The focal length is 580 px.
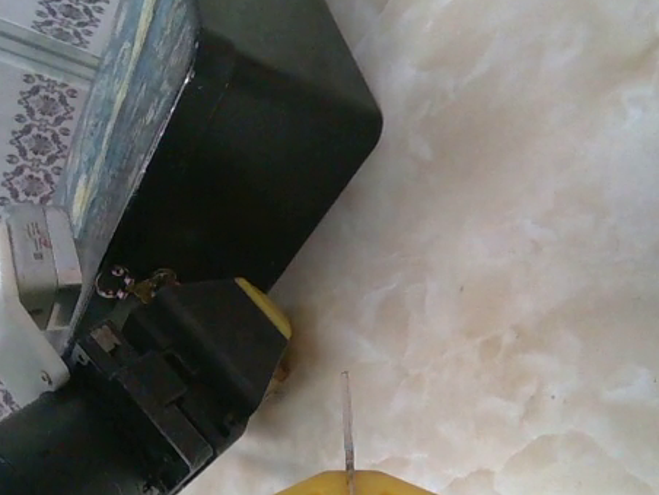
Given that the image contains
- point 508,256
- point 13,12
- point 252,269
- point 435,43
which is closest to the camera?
point 508,256

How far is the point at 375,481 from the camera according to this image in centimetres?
8.3

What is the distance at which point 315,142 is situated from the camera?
0.788 feet

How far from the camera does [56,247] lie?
236 millimetres

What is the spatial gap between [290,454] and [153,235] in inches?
4.51

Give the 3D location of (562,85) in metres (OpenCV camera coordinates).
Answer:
(0.071, -0.049, 0.176)

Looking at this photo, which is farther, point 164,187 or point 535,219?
point 164,187

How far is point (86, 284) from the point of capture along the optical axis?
270mm

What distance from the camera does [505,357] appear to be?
0.560 ft

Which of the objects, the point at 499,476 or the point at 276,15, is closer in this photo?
the point at 499,476

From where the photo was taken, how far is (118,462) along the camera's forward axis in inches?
7.77

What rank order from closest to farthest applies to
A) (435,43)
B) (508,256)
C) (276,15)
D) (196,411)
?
1. (508,256)
2. (196,411)
3. (435,43)
4. (276,15)

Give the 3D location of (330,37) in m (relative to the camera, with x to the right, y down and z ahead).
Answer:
(0.000, -0.099, 0.279)

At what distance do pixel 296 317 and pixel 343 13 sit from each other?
156mm

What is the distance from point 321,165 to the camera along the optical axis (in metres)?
0.25

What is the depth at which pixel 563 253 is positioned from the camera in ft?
0.53

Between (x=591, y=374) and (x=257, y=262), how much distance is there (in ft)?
0.57

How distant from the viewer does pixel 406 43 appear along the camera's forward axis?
0.25 m

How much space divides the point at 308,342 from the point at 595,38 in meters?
0.17

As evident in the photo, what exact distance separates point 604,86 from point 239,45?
0.12m

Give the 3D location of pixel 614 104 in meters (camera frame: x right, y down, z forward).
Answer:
(0.079, -0.040, 0.159)

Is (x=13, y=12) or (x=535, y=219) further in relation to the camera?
(x=13, y=12)
